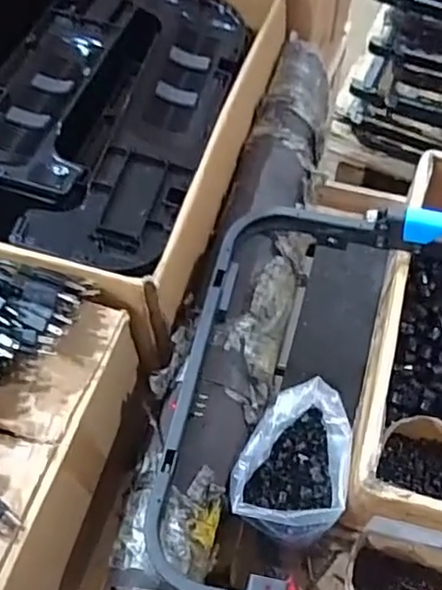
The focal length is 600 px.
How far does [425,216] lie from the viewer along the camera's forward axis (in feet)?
2.46

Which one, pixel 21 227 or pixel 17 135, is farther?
pixel 17 135

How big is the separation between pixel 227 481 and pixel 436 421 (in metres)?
0.31

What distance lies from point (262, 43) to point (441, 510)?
0.69 m

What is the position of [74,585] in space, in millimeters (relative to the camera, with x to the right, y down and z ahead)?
(-190, 378, 726)

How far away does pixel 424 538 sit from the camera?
2.362ft

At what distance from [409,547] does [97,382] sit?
17.96 inches

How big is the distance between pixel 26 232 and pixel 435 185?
587 mm

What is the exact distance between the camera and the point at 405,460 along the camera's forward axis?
2.586 feet

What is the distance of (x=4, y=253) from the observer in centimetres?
75.1

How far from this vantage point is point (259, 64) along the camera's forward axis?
0.94 m

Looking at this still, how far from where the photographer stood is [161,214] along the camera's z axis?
0.76 meters

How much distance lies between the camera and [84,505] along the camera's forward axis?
0.68 metres

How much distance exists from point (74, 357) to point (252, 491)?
0.875 ft

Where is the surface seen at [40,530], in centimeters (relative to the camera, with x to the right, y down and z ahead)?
(-18.4, 24.1, 58.2)

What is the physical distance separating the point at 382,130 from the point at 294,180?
3.935ft

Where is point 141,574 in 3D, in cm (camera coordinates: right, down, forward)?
(-8.4, 29.4, 58.6)

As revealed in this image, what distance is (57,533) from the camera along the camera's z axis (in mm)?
628

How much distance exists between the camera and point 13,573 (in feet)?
1.81
